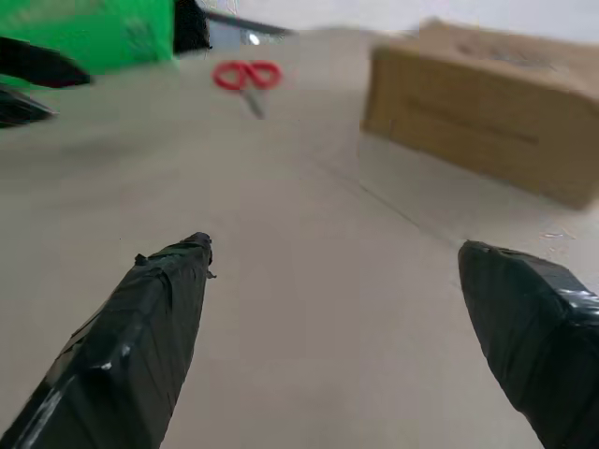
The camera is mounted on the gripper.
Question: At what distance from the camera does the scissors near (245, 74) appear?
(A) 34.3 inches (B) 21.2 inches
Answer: B

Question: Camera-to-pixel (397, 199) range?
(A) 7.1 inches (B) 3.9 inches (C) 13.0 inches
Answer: C

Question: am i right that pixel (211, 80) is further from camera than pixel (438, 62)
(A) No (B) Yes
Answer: B

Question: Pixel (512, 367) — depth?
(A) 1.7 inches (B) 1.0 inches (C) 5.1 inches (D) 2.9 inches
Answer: D

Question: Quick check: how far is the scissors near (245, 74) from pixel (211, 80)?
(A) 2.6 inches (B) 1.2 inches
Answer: A

